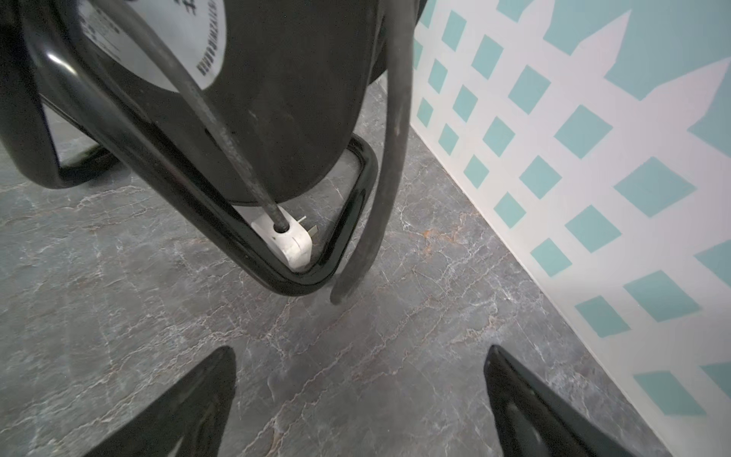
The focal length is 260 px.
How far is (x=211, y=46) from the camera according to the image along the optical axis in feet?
0.32

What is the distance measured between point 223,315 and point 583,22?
1.136ft

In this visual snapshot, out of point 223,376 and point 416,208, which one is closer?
point 223,376

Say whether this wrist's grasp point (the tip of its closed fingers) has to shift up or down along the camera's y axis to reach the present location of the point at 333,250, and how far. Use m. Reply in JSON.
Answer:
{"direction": "up", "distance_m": 0.029}

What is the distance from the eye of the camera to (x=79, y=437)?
0.13 m

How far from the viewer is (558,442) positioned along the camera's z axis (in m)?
0.06

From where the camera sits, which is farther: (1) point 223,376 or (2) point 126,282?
(2) point 126,282

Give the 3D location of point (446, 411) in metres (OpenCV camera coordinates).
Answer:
(0.055, 0.112, 0.162)

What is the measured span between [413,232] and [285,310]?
13.2cm

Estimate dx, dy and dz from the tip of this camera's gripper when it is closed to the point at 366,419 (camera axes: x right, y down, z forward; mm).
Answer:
(3, 60, 58)

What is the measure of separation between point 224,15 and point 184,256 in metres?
0.16

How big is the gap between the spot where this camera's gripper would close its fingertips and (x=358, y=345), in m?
0.09

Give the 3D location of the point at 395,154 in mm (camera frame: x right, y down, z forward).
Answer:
(13, -22, 91)

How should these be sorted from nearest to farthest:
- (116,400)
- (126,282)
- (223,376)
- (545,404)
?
(545,404) → (223,376) → (116,400) → (126,282)

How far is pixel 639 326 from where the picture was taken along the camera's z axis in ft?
0.69

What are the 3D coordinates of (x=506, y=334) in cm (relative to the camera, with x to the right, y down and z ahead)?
(11.6, 8.3, 20.0)

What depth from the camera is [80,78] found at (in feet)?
0.28

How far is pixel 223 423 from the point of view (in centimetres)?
9.3

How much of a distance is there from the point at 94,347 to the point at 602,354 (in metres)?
0.37

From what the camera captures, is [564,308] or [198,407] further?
[564,308]

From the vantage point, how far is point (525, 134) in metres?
0.27

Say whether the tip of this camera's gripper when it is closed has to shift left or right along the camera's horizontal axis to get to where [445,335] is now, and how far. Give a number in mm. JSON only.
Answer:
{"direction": "right", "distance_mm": 64}

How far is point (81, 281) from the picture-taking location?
0.564 ft

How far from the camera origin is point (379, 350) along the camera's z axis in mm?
177

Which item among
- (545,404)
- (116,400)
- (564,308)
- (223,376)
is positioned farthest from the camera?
(564,308)

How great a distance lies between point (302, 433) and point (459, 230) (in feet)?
0.68

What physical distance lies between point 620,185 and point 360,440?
261 mm
